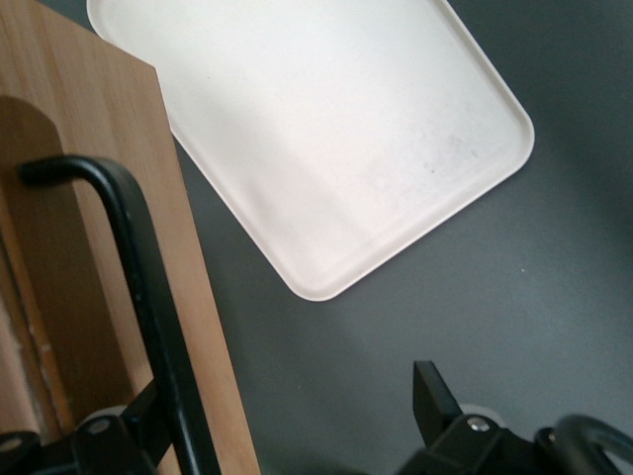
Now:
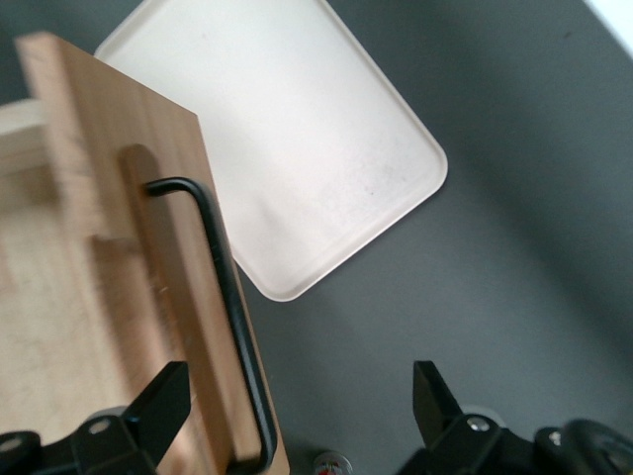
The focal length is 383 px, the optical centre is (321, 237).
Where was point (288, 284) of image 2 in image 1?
[323, 280]
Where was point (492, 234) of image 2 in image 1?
[583, 225]
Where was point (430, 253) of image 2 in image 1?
[503, 247]
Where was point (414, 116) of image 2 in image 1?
[494, 72]
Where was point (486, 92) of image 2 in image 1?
[591, 40]
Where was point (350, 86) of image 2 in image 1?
[412, 32]
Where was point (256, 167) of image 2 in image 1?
[289, 136]
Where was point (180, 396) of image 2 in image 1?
on the gripper
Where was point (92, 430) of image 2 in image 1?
on the gripper
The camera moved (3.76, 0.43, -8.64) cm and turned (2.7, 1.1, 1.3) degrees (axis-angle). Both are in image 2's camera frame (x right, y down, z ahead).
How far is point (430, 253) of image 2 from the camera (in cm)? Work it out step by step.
Same point in image 1: (503, 247)
Lens distortion: small
Corrected for the turn = (503, 247) rotated by (-2.7, -1.1, -1.3) degrees = (495, 261)
Parallax in x = 495 - 430 = 65 px
Pixels from centre = 495 - 321 = 174 px
Depth = (focal length * move right - pixels from centre * move ahead) / parallax = (383 * 3.76 - 174 * (-8.64)) / 65 = (1440.08 - (-1503.36)) / 65 = 2943.44 / 65 = 45.3 cm
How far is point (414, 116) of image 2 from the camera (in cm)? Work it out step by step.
Same point in image 1: (494, 72)
Lens distortion: small
Corrected for the turn = (494, 72) rotated by (-2.7, -1.1, -1.3) degrees = (479, 91)
Parallax in x = 479 - 414 = 65 px
Pixels from centre = 479 - 321 = 158 px
Depth = (focal length * move right - pixels from centre * move ahead) / parallax = (383 * 3.76 - 158 * (-8.64)) / 65 = (1440.08 - (-1365.12)) / 65 = 2805.2 / 65 = 43.2 cm
